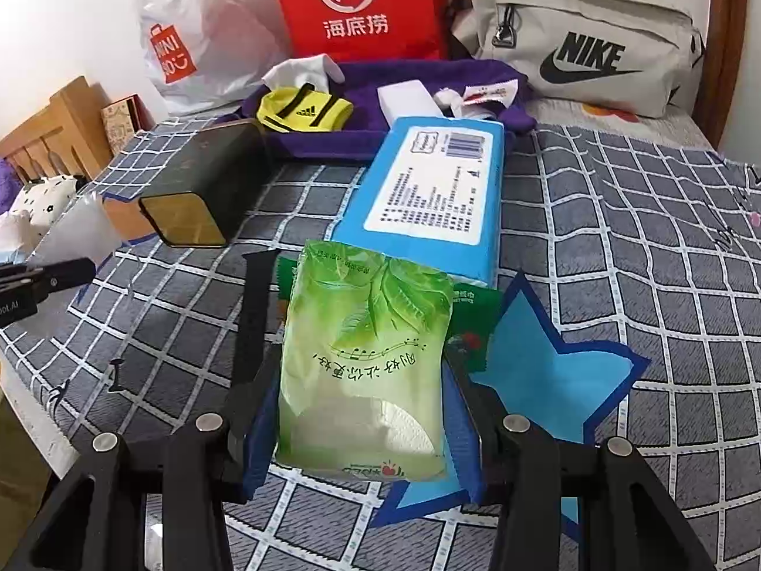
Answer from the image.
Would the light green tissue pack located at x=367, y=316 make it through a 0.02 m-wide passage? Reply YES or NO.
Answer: NO
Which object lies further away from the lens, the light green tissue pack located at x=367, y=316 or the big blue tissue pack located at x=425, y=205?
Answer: big blue tissue pack
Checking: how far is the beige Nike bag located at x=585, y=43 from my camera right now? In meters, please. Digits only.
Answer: 0.323
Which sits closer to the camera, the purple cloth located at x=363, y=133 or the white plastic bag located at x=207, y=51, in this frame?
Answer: purple cloth
